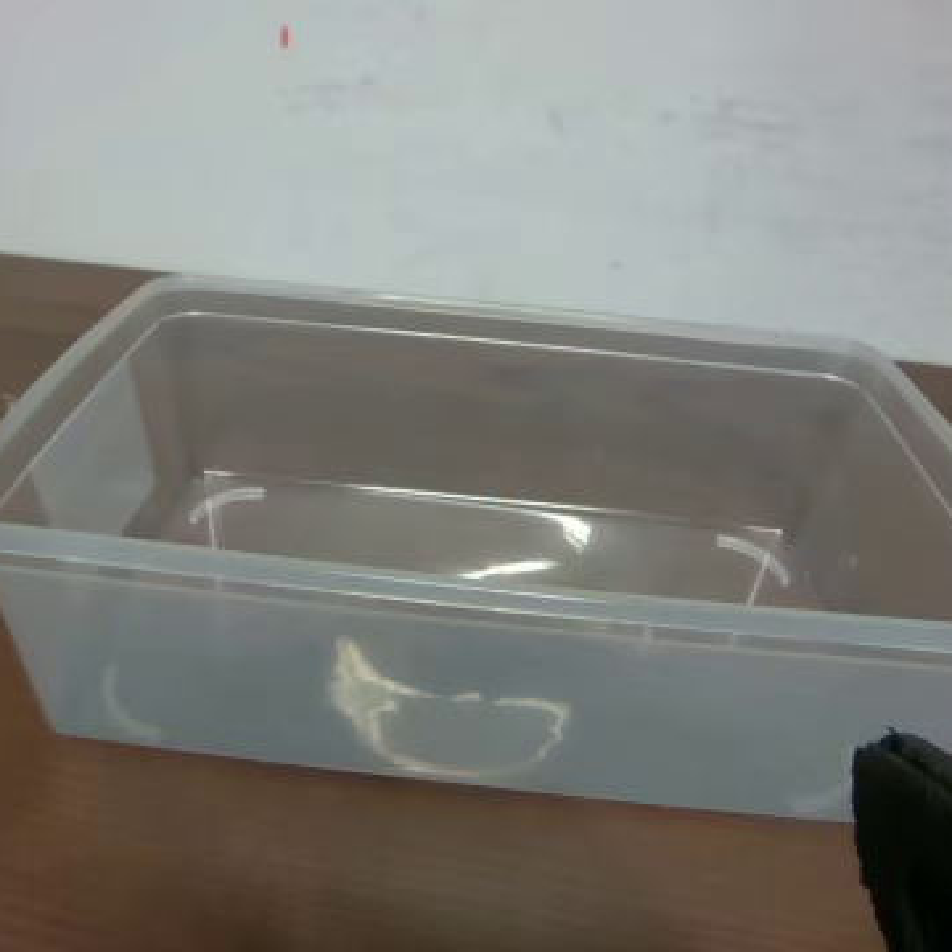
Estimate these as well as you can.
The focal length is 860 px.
How far apart are the jaw tips and the container near (403, 538)? Tell me briefly. The container near (403, 538) is located 30.5 cm from the end effector's fingertips.
